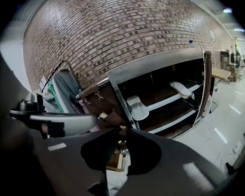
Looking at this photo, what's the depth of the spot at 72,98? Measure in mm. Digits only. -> 519
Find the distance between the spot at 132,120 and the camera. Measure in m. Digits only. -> 0.400
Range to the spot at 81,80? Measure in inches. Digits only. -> 31.5
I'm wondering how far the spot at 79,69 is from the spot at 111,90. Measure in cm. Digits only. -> 77.2
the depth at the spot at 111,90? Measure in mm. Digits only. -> 350
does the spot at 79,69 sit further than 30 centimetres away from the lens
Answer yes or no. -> yes
